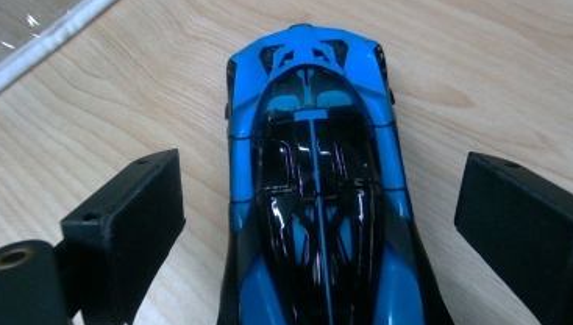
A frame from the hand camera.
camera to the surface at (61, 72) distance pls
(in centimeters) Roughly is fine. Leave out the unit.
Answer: 18
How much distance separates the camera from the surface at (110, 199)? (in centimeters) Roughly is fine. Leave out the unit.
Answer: 7
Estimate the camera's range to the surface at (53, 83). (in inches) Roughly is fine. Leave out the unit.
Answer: 7
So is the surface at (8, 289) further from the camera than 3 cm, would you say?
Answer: Yes
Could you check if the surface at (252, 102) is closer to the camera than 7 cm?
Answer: No
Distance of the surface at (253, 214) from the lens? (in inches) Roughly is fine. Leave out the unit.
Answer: 4
